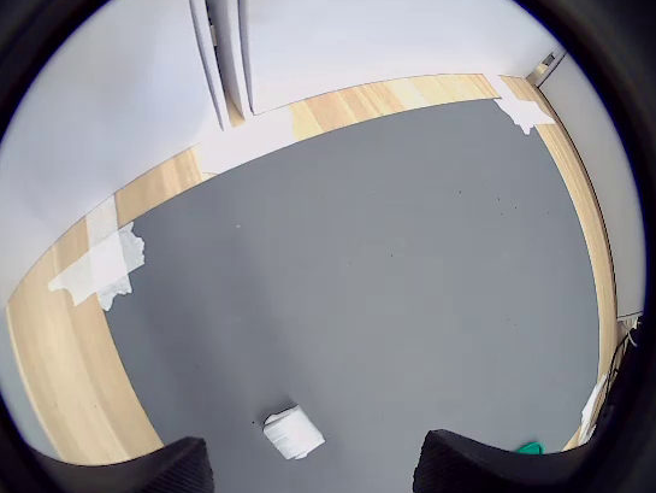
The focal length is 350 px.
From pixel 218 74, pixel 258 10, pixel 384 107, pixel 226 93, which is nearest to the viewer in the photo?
pixel 258 10

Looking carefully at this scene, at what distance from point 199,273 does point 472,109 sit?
0.776 feet

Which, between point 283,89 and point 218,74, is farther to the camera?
point 283,89

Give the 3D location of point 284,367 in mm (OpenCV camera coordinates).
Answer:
(-23, 63, 172)

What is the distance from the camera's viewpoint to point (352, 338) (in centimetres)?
17.9

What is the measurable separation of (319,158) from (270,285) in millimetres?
80

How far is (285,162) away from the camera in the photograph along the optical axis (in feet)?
0.648

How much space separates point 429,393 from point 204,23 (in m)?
0.227

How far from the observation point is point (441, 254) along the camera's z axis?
19.4cm

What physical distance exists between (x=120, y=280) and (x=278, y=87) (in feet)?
0.497

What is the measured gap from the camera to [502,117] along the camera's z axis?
0.231m

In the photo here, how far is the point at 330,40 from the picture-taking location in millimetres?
148

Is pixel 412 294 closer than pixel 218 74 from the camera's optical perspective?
No

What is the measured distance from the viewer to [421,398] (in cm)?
17.4

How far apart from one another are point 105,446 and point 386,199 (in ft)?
0.878

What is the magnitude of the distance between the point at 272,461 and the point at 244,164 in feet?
0.583

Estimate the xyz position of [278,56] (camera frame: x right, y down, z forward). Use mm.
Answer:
(-24, -102, 147)

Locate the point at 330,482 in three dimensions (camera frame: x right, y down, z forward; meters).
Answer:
(0.004, 0.142, 0.156)

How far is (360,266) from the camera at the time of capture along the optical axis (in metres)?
0.188

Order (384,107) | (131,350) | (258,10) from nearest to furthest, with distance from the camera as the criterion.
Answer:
(258,10), (131,350), (384,107)

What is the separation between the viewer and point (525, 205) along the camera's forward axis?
0.212 metres

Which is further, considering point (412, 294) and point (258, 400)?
point (412, 294)

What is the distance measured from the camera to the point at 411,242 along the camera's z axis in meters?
0.194
